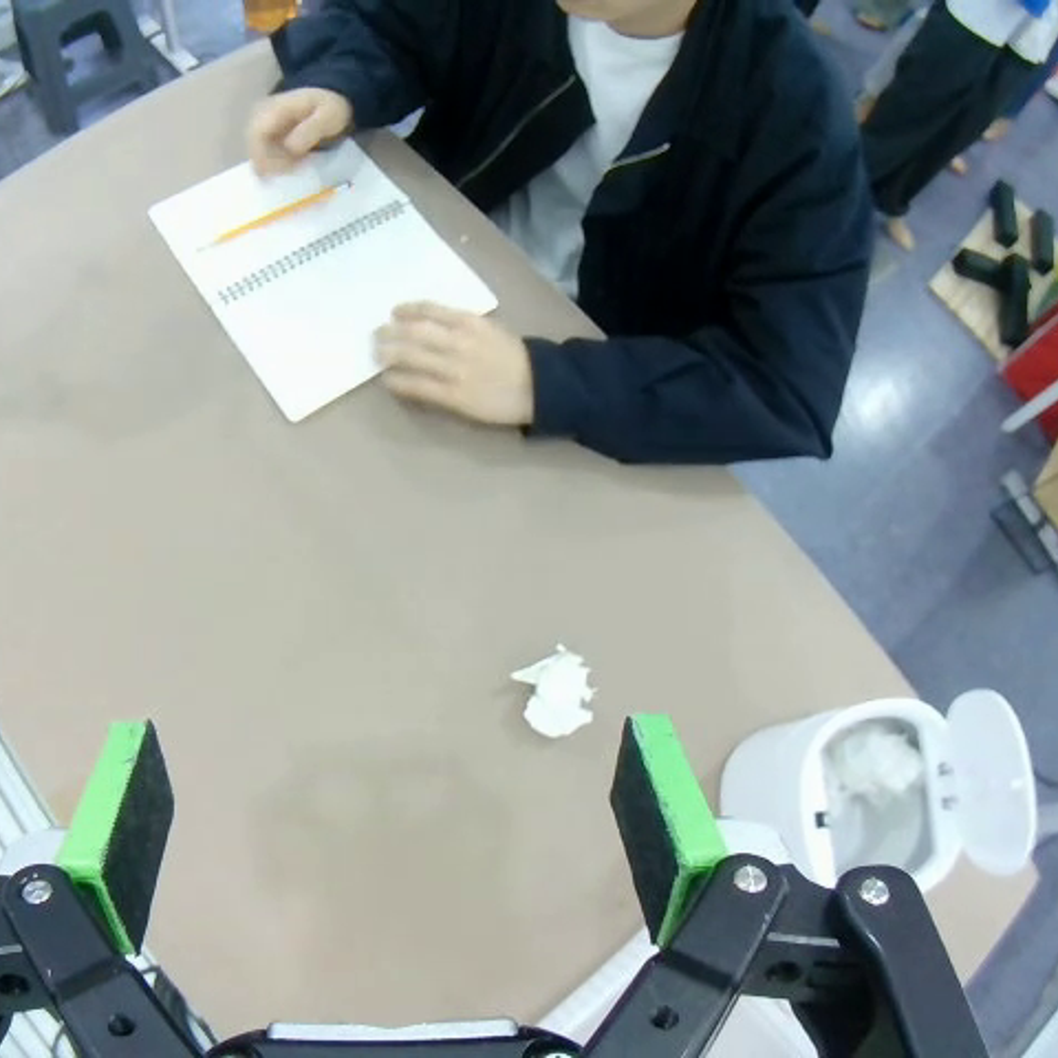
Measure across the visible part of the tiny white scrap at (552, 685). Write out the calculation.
Physical span: about 5.7 cm
Edges: (538, 662), (578, 728)
Span in pixels = sqrt((578 - 538)^2 + (728 - 662)^2) = 77 px
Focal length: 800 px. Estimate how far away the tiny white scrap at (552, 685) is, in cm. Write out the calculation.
Distance = focal length * physical span / span in pixels = 800 * 5.7 / 77 = 59.2 cm
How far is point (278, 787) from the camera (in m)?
0.54
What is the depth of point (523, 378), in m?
0.60
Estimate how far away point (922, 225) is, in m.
1.96
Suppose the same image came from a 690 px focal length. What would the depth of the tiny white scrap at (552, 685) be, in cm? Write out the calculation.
Distance = focal length * physical span / span in pixels = 690 * 5.7 / 77 = 51.1 cm
